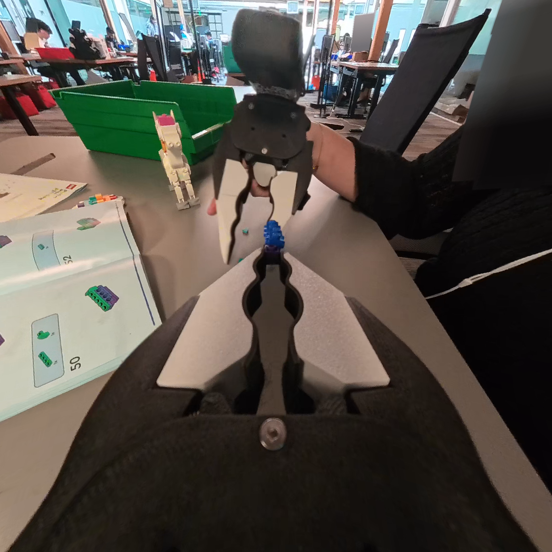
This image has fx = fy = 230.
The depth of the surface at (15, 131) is 324.2 centimetres.
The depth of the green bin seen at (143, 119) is 40.9 centimetres.
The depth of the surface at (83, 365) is 16.8 centimetres.
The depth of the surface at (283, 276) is 12.9 centimetres.
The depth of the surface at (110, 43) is 363.8 centimetres.
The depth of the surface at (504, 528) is 4.1 centimetres.
